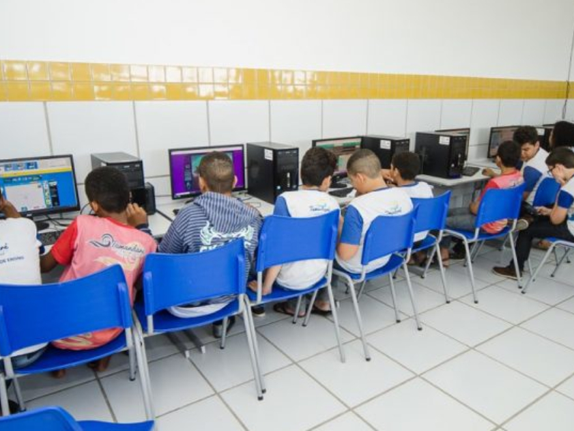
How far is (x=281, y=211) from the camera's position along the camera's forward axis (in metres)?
2.28

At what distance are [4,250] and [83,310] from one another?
1.25ft

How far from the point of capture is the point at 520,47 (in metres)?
4.90

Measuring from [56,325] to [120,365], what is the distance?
36.7 inches

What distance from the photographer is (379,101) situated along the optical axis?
392cm

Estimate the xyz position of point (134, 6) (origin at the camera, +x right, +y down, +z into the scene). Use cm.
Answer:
(-89, -122, 266)

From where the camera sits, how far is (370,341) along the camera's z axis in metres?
2.53

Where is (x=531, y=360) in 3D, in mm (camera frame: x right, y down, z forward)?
(1285, 760, 2331)

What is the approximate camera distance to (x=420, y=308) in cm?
293

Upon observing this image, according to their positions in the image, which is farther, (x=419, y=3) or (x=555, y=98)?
(x=555, y=98)

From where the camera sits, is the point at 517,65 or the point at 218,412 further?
the point at 517,65

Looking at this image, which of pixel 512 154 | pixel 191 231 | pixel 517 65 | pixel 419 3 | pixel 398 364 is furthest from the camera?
pixel 517 65

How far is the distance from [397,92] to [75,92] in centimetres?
265

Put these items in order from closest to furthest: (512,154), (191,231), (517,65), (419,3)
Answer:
(191,231)
(512,154)
(419,3)
(517,65)

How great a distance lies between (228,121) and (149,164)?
2.05ft

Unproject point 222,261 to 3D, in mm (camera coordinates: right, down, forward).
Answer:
(-259, 185, 1833)

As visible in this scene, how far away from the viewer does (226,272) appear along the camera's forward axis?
1866 millimetres

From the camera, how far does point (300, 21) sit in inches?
130

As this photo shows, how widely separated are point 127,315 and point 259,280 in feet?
2.06

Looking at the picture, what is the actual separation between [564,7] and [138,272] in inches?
223

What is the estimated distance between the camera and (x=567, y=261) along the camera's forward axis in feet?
12.3

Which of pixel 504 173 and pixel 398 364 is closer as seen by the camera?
pixel 398 364

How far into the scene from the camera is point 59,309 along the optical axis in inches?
58.9
